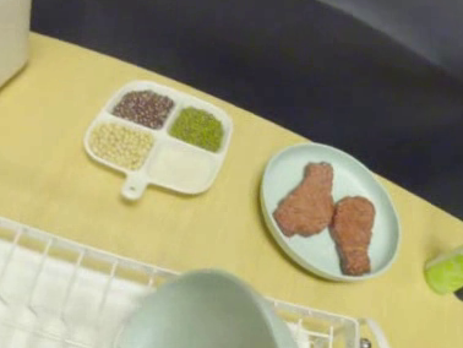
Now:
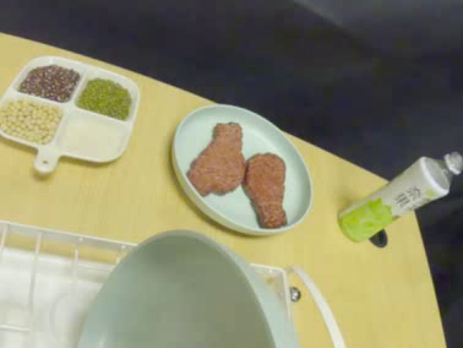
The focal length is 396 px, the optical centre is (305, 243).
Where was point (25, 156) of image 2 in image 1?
[113, 179]
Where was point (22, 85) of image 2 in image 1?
[116, 108]
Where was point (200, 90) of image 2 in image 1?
[294, 126]
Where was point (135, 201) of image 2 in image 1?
[219, 235]
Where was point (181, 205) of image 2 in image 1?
[265, 243]
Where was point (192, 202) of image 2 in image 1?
[276, 242]
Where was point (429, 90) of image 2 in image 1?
out of view
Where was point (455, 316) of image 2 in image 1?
out of view
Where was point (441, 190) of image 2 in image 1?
out of view
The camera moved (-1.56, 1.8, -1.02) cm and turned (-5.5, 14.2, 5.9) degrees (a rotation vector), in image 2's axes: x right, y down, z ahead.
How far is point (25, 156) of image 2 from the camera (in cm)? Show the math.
In image 1: (113, 179)
Lens distortion: too large to triangulate
Depth by eye ≈ 32.1 cm
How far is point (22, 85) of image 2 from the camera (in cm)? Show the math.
In image 1: (116, 108)
Lens distortion: too large to triangulate
Depth by eye ≈ 34.4 cm
